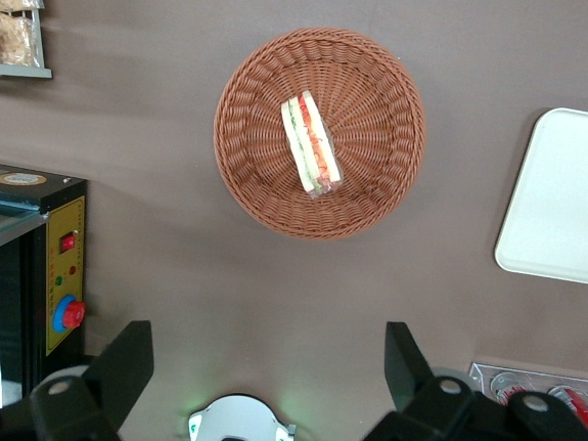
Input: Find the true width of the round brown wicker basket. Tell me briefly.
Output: Something like 29.2 centimeters.
